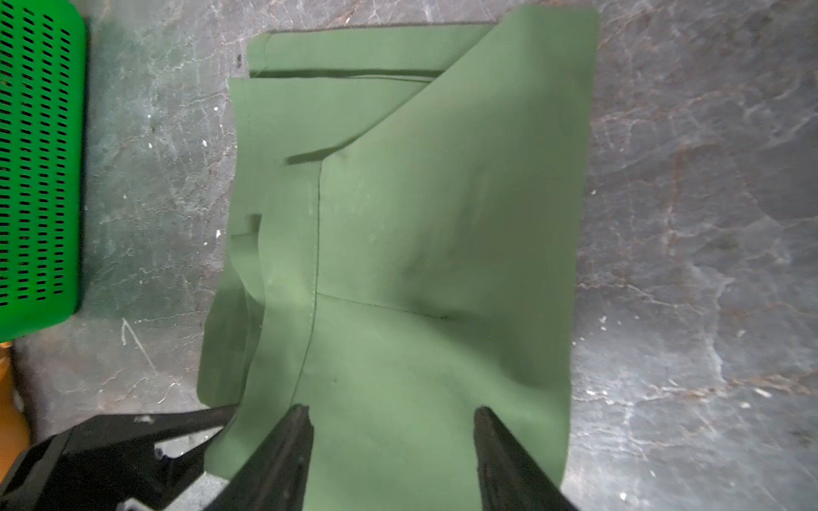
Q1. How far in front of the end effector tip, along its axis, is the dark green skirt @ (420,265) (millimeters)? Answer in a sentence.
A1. Along the gripper's pointing direction, the dark green skirt @ (420,265) lies ahead of the fingertips by 65 mm.

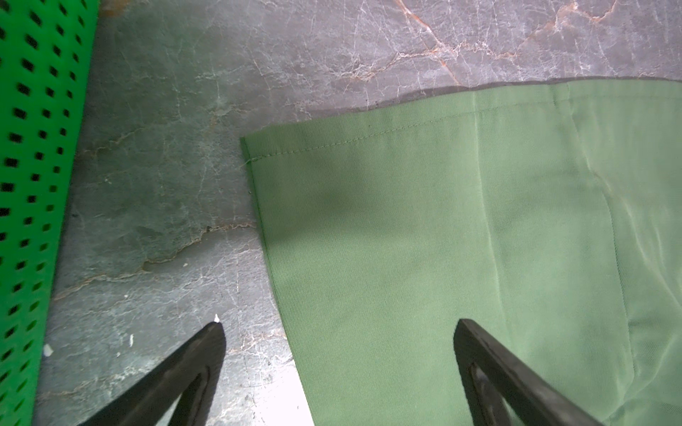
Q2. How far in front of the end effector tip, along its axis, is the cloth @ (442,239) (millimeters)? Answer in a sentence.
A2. Along the gripper's pointing direction, the cloth @ (442,239) lies ahead of the fingertips by 70 mm.

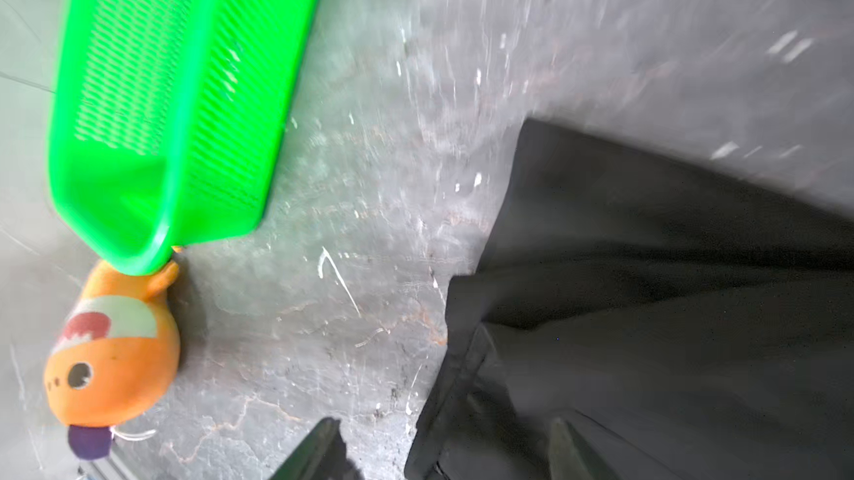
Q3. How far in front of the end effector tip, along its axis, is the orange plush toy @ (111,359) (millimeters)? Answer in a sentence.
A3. Along the gripper's pointing direction, the orange plush toy @ (111,359) lies ahead of the fingertips by 168 mm.

